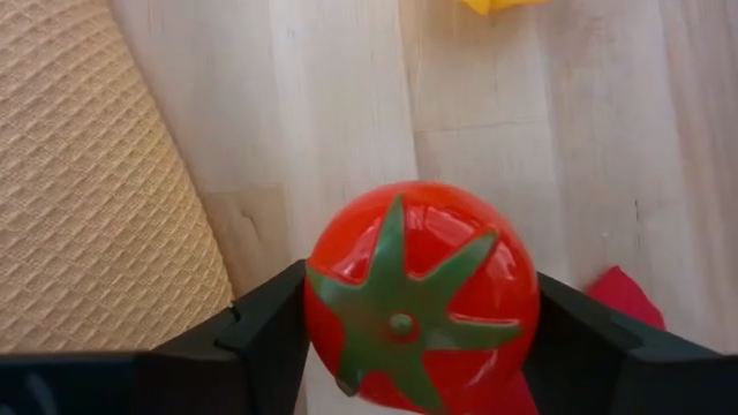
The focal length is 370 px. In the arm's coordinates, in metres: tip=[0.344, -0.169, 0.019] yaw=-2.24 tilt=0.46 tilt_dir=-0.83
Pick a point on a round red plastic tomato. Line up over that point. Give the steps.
Round red plastic tomato: pixel (421, 293)
Where the gripper would land: (406, 275)
Gap right in the image: about -0.003 m
Gap up in the image: about -0.001 m
Image right, in the arm's axes = (cos(yaw), sin(yaw)) = (cos(-2.24), sin(-2.24)) = (-0.620, -0.784)
Image up, in the arm's axes = (-sin(yaw), cos(yaw)) = (0.784, -0.620)
Move = gap right * image right + gap up * image up = -0.003 * (-0.620, -0.784) + (-0.001) * (0.784, -0.620) = (0.001, 0.003) m
Goal = tip + move = (0.344, -0.169) + (0.001, 0.003) = (0.345, -0.166) m
Distance to move = sqrt(0.001^2 + 0.003^2) = 0.003 m
Lined up already (within 0.02 m)? 0.003 < 0.02, so yes
